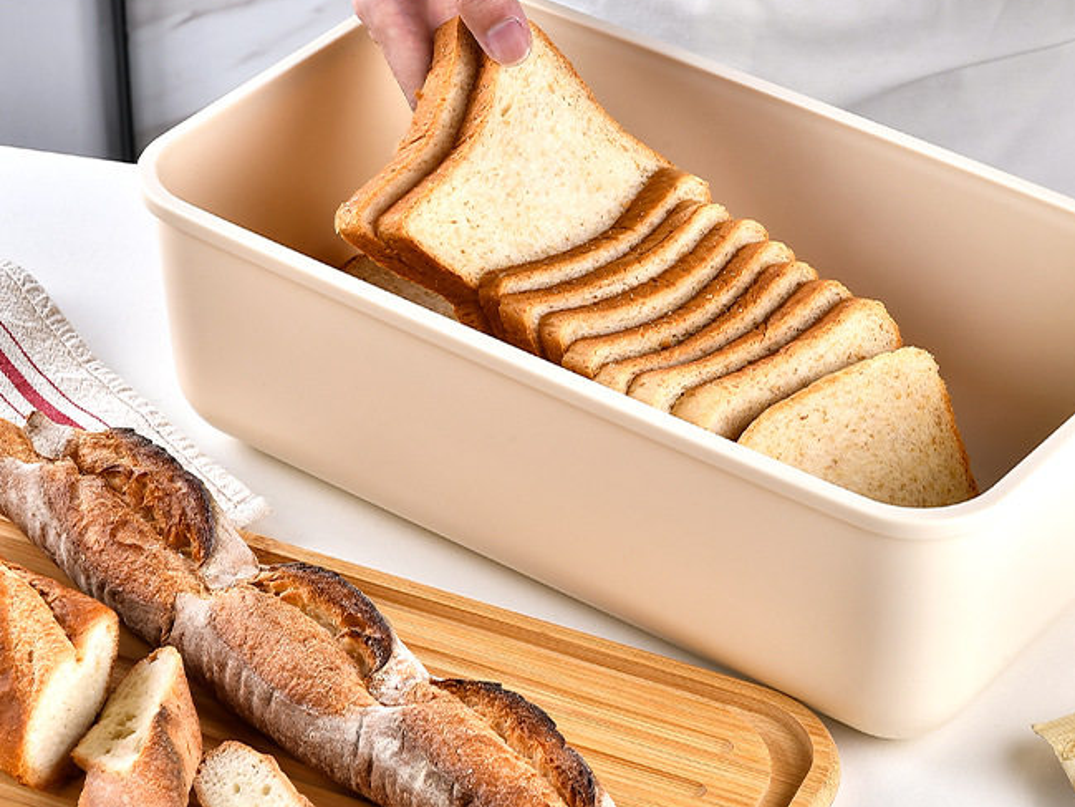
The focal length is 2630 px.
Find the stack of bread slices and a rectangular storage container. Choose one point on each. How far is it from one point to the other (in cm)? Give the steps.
Stack of bread slices: pixel (645, 279), depth ≈ 103.7 cm
Rectangular storage container: pixel (638, 463), depth ≈ 89.6 cm
Gap in the image plane ≈ 6.6 cm
Depth gap = 103.7 − 89.6 = 14.1 cm
Straight-line distance = √(gap in the image plane² + depth gap²) = √(6.6² + 14.1²) = 15.6 cm
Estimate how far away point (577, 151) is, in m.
1.067
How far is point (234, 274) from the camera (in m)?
0.968
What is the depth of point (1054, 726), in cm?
91.0
